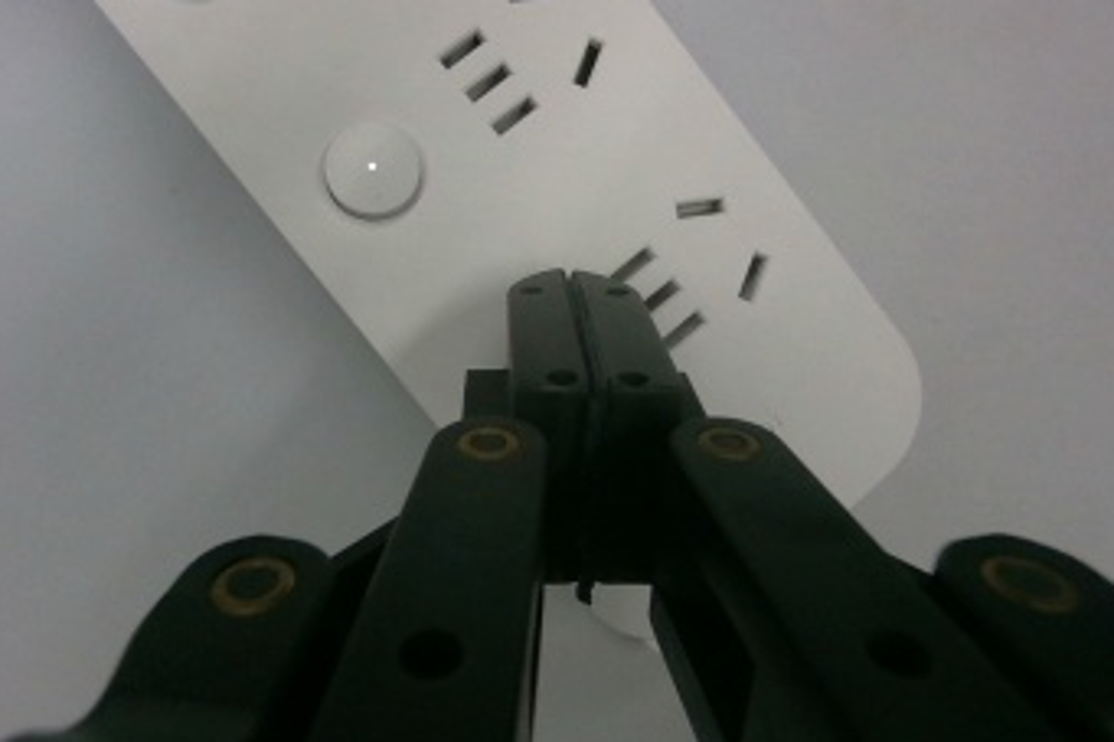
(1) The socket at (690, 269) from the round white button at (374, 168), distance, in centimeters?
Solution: 5.1
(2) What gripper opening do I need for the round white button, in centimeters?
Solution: 1.4
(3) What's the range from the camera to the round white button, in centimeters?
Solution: 10.5
